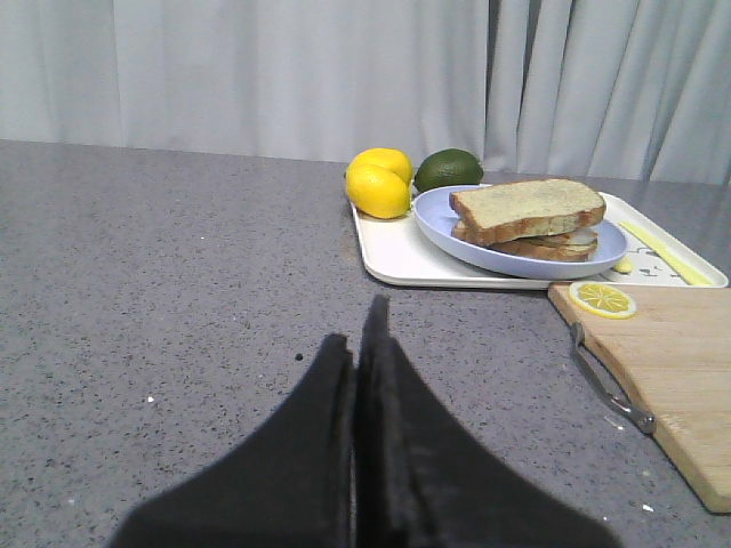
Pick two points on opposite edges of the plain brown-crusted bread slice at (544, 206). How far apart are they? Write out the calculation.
Actual size ≈ 14.2 cm
Edges: (462, 220), (600, 197)
Apparent size = √((600 - 462)² + (220 - 197)²) = 140 px
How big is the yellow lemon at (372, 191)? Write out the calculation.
Actual size ≈ 7.1 cm
Edges: (346, 191), (409, 191)
Apparent size = 409 - 346 = 63 px
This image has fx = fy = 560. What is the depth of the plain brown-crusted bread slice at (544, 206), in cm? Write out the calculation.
Distance from the camera = focal length × actual size / apparent size = 560 × 14.2 / 140 = 56.8 cm
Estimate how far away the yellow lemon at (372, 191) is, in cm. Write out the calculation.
Distance from the camera = focal length × actual size / apparent size = 560 × 7.1 / 63 = 63.1 cm
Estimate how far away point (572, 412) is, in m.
0.39
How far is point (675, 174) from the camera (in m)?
0.92
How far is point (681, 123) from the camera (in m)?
0.87
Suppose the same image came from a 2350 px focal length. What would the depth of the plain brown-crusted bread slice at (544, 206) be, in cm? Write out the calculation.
Distance from the camera = focal length × actual size / apparent size = 2350 × 14.2 / 140 = 238.4 cm
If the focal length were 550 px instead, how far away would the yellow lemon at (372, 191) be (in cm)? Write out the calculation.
Distance from the camera = focal length × actual size / apparent size = 550 × 7.1 / 63 = 62.0 cm
